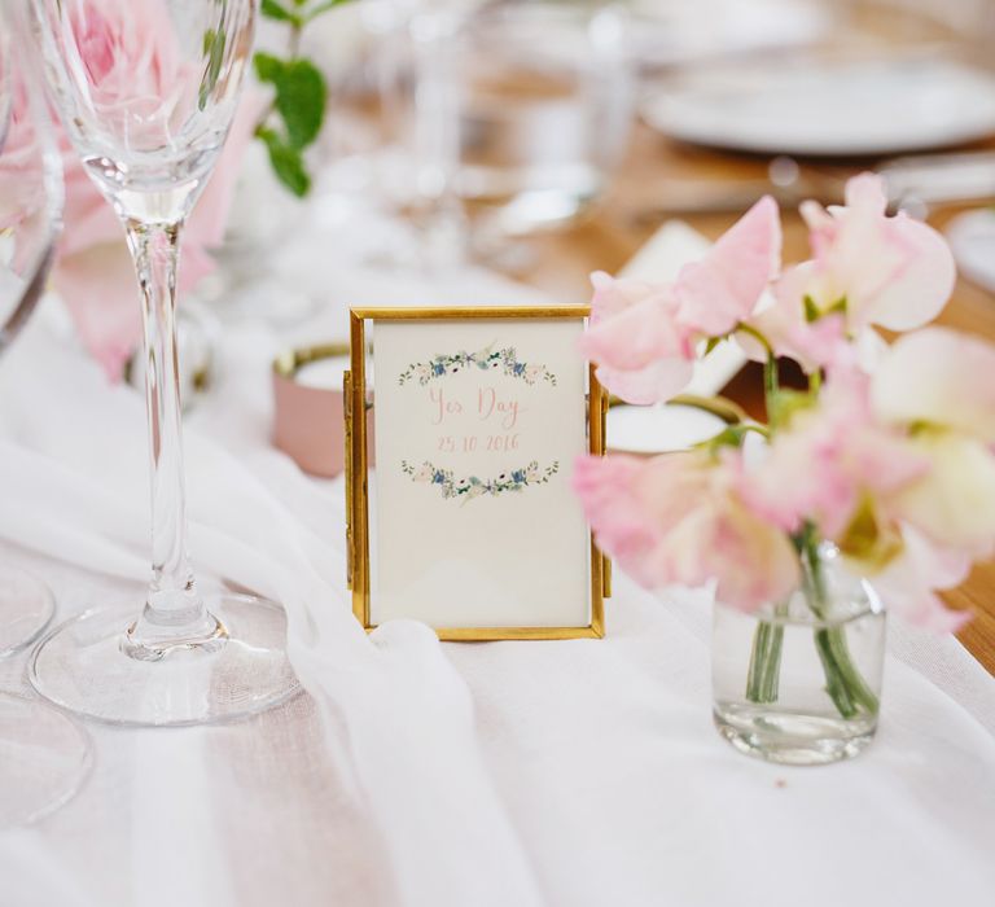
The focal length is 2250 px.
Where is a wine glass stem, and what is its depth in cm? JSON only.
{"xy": [163, 448], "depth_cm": 58.4}
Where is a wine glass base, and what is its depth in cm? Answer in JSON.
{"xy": [171, 678], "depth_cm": 58.8}
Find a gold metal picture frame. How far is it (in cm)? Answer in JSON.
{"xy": [362, 472], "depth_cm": 59.1}
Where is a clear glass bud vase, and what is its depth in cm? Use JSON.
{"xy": [801, 669], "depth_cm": 53.3}
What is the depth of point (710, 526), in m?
0.50
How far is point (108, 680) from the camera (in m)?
0.59
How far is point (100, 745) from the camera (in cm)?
55.9
